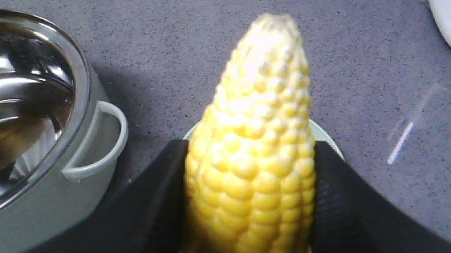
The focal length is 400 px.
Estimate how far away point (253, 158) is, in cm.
9.7
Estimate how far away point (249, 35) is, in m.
0.107
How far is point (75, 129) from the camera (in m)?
0.343
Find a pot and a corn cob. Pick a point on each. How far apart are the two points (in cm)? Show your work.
Pot: at (58, 118), depth: about 44.4 cm
Corn cob: at (249, 175), depth: about 9.6 cm
Offset in the image plane: about 21.4 cm
Depth offset = 44.4 - 9.6 = 34.8 cm
Straight-line distance = sqrt(offset in the image plane^2 + depth offset^2) = sqrt(21.4^2 + 34.8^2) = 40.9 cm
